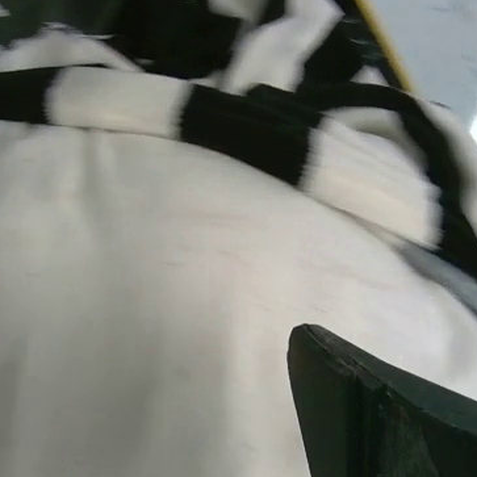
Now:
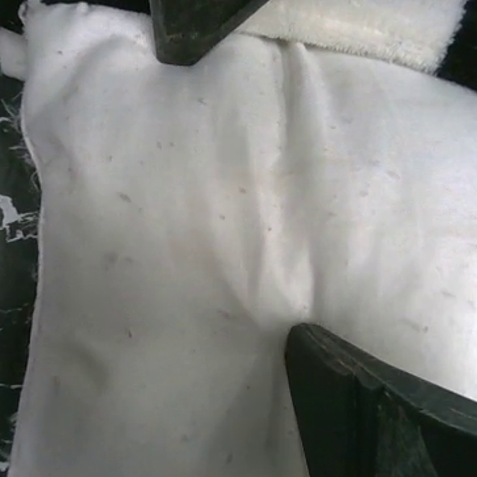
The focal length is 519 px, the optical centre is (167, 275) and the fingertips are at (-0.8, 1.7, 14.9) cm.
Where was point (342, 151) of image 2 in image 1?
[123, 187]
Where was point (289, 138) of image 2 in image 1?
[92, 185]
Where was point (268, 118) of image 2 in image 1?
[80, 175]
